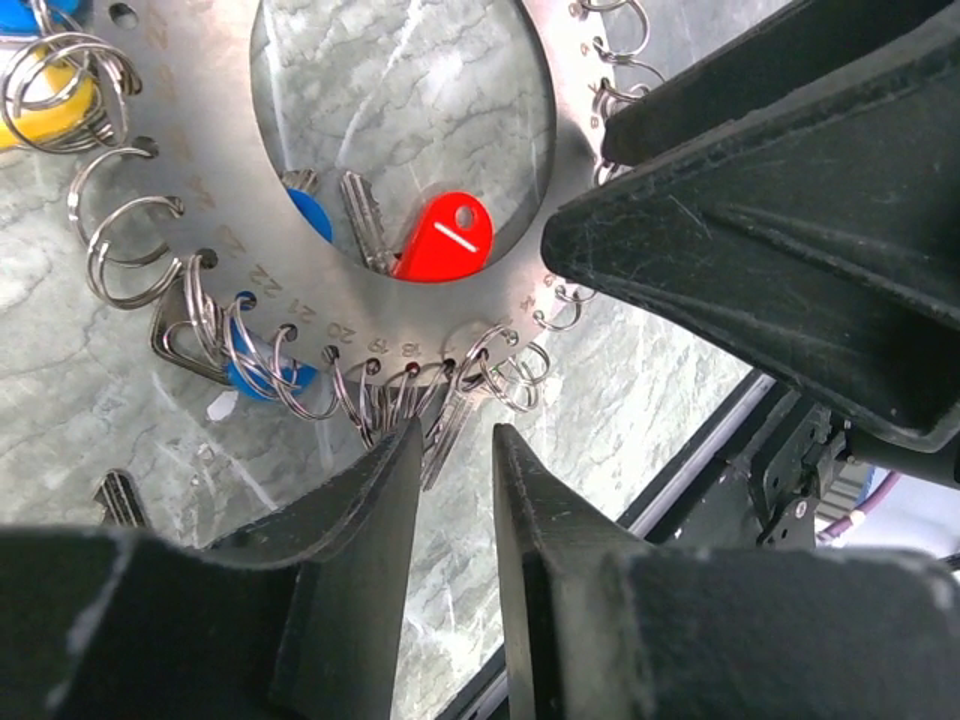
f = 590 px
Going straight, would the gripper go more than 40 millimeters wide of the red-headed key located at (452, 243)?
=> nope
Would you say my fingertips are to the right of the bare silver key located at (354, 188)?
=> yep
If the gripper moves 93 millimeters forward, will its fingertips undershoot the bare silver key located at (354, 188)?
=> nope
